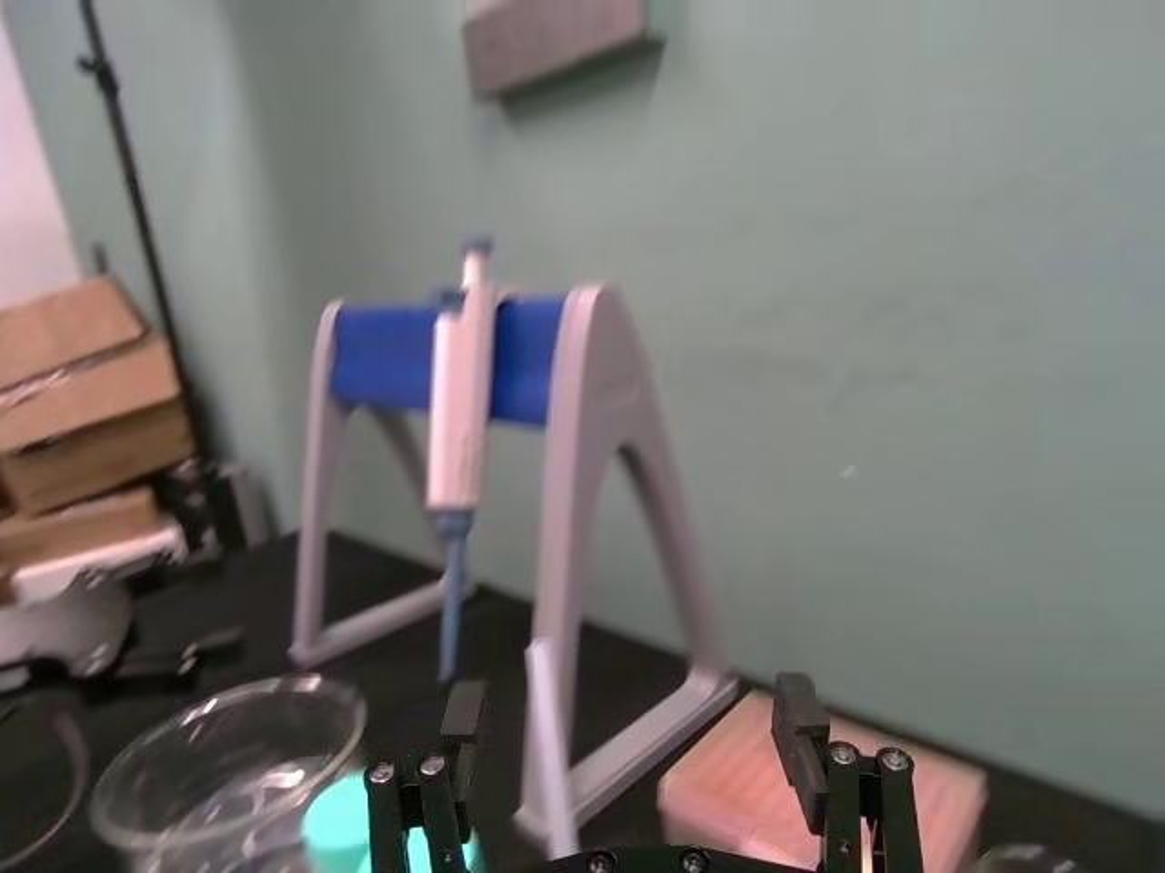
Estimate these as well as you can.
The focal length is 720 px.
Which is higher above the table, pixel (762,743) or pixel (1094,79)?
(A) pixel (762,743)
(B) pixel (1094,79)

B

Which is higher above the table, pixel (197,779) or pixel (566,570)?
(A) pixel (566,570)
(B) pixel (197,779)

A

